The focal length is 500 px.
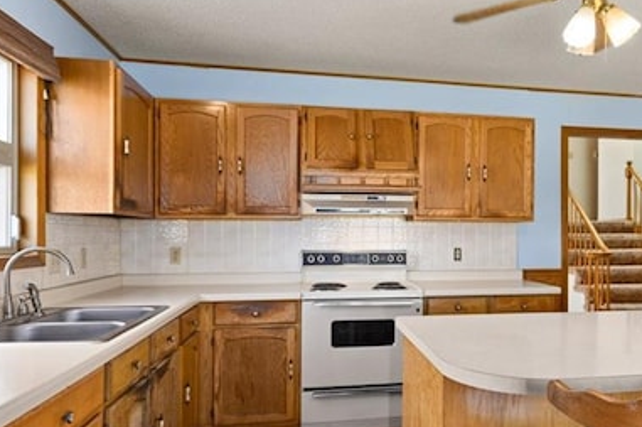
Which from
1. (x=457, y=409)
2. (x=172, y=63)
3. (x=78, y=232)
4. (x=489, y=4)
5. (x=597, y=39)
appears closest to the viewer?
(x=457, y=409)

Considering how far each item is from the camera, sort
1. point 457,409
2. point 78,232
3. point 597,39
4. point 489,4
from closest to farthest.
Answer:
1. point 457,409
2. point 597,39
3. point 489,4
4. point 78,232

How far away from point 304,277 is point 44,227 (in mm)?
1579

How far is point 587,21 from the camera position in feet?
5.49

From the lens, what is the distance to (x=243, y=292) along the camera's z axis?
3.11 meters

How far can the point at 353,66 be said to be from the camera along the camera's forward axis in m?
3.47

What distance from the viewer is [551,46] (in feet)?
9.47

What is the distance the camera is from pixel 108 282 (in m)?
3.35

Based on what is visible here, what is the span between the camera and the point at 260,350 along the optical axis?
120 inches

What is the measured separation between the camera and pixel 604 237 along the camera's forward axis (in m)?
5.62

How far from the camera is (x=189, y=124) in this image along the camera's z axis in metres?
3.39

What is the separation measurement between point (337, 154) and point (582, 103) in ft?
6.72

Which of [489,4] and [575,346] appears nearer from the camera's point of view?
[575,346]

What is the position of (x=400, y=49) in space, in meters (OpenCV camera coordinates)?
(0.51, -1.01, 3.12)

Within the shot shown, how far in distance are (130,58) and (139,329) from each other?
88.3 inches

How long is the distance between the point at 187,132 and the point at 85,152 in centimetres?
85

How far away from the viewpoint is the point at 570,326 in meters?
1.59

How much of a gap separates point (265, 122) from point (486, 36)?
4.89 feet

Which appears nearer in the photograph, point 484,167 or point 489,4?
point 489,4

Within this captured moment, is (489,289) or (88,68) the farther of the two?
(489,289)

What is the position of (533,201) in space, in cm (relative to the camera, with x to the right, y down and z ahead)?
(158, -9, 349)

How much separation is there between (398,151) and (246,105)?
3.39 feet

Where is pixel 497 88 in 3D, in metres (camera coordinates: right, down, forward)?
(1.38, -0.97, 3.74)
